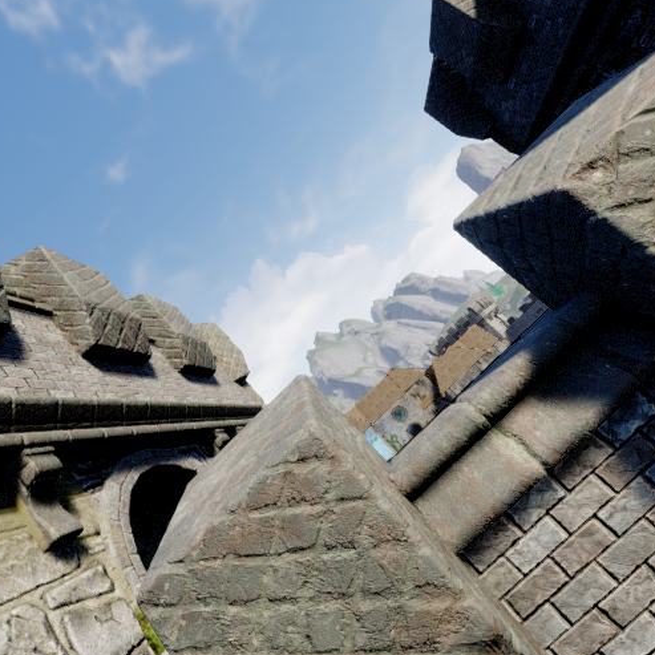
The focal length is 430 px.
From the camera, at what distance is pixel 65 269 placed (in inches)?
233

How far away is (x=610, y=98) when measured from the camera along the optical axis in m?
2.68

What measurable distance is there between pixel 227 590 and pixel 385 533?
33.4 inches

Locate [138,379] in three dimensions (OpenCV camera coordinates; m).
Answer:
(-2.89, 0.80, 6.28)

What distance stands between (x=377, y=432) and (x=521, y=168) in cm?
5139

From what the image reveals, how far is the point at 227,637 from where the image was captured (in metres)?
2.00

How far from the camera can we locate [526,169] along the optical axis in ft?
9.55

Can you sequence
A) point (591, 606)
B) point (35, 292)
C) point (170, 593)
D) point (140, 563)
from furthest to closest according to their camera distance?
point (35, 292)
point (140, 563)
point (591, 606)
point (170, 593)

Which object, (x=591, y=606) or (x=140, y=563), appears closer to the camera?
(x=591, y=606)

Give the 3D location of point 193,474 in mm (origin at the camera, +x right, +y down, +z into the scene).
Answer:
(-2101, 2309, 6401)

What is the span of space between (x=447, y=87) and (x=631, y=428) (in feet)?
35.6

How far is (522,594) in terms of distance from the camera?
7.49 feet

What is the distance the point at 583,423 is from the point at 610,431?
0.19 m

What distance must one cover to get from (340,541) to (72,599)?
109 inches

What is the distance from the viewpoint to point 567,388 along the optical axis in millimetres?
2451

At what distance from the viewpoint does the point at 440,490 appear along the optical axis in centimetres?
249

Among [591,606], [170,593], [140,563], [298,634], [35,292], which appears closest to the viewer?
[298,634]

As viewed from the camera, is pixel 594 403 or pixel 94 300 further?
pixel 94 300

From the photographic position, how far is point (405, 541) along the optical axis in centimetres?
195

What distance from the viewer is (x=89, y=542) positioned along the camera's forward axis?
384 centimetres

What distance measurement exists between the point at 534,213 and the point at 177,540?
8.93 feet

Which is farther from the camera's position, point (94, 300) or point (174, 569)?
point (94, 300)

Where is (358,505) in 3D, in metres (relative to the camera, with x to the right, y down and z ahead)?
(0.14, 0.86, 2.02)
